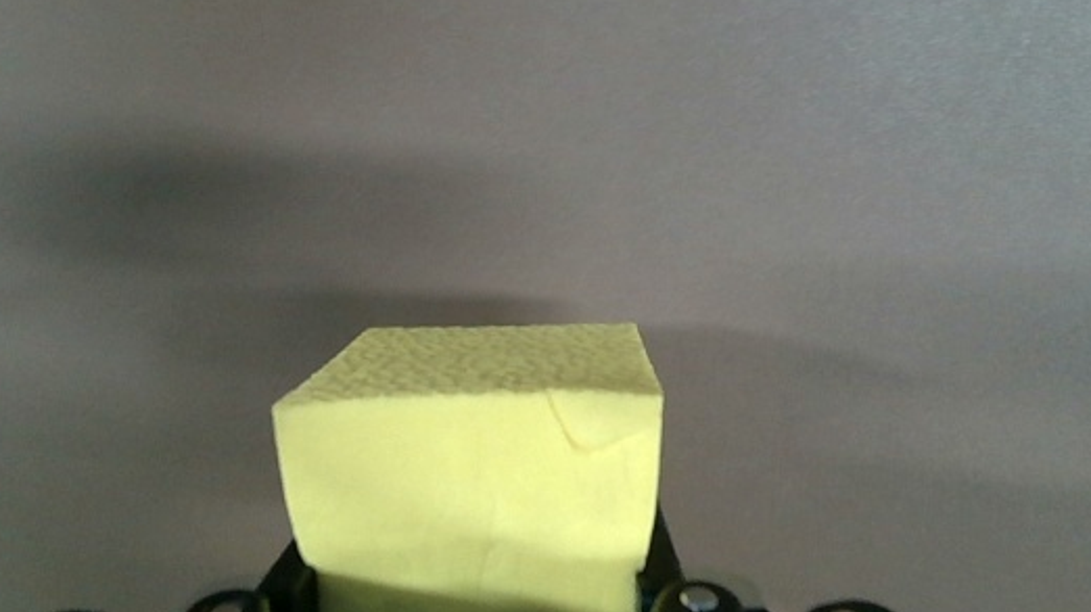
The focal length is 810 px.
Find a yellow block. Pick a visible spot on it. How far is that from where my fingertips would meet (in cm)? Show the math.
Where the fingertips would meet: at (488, 521), depth ≈ 16.4 cm
Yellow block: at (469, 468), depth ≈ 12.1 cm
Forward = object depth - fingertip depth = 12.1 - 16.4 = -4.3 cm
Right of the fingertips ≈ 0.0 cm
Down from the fingertips ≈ -2.4 cm
Distance = √(forward² + right² + down²) = √((-4.3)² + 0.0² + (-2.4)²) = 4.9 cm
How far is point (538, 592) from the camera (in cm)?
12.3
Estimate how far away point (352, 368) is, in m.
0.141
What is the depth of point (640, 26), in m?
0.219
